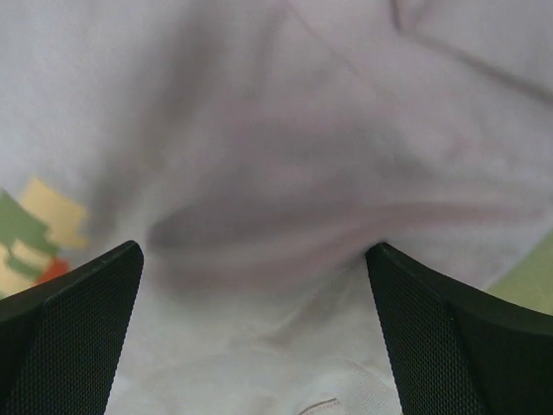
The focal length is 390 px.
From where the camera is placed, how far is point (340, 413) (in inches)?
7.41

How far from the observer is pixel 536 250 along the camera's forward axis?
148mm

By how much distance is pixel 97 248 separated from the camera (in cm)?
16.0

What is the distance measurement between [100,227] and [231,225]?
0.177 feet

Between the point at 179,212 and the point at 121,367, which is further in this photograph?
the point at 121,367

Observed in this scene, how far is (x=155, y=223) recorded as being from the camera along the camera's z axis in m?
0.154

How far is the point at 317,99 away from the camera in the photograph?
131 mm

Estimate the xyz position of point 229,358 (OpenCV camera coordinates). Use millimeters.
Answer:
(-22, 69, 179)

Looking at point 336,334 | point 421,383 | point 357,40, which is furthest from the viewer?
point 336,334

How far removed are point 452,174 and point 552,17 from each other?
5.5 cm

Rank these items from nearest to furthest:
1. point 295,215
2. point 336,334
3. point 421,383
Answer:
point 421,383, point 295,215, point 336,334

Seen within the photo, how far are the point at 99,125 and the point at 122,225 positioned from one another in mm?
40

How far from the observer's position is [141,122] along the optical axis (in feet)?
0.453

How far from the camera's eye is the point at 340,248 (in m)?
0.153

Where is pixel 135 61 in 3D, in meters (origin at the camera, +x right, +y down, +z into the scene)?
(-0.048, -0.050, 0.130)

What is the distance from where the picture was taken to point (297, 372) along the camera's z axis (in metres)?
0.180

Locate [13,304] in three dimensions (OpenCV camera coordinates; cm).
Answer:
(-6.0, 2.2, 8.7)

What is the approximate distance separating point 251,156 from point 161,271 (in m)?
0.064

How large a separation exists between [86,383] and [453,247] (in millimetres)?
132

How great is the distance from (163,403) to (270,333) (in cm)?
7.2

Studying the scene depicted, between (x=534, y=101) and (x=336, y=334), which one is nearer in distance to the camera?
(x=534, y=101)

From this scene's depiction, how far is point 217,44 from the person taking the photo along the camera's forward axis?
0.126 meters

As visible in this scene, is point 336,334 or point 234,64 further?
point 336,334
